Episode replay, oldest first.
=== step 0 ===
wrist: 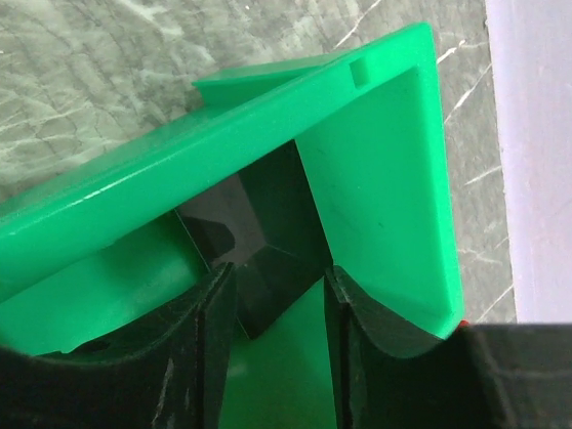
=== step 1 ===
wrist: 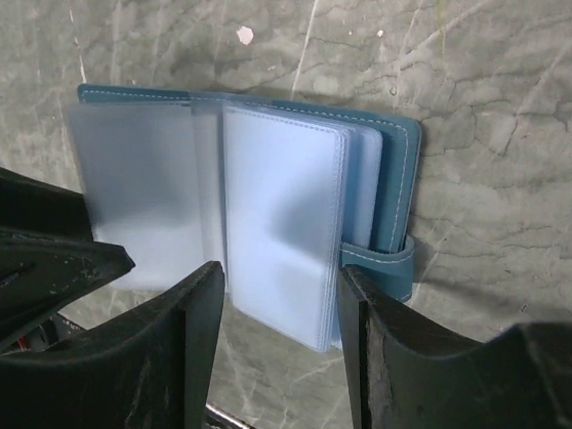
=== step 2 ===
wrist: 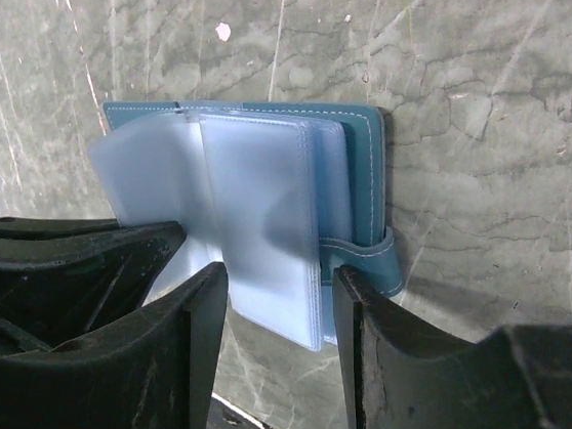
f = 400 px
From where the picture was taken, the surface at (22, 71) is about 0.290 m away.
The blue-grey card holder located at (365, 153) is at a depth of 0.129 m.
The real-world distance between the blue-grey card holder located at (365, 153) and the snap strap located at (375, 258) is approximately 0.036 m.
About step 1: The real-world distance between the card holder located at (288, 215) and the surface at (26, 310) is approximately 0.107 m.
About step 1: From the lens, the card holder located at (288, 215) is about 0.154 m away.
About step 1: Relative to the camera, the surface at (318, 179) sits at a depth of 0.140 m.
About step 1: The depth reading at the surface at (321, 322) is 0.164 m.
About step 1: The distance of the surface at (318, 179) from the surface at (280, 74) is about 0.046 m.
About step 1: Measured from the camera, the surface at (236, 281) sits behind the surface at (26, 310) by 0.034 m.
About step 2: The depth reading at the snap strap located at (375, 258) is 0.137 m.
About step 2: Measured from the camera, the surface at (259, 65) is 0.151 m away.
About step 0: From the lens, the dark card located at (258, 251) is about 0.173 m away.
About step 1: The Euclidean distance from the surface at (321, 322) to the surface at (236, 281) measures 0.047 m.
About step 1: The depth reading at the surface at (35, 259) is 0.150 m.
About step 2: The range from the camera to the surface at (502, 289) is 0.121 m.
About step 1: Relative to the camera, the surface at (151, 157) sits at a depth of 0.176 m.
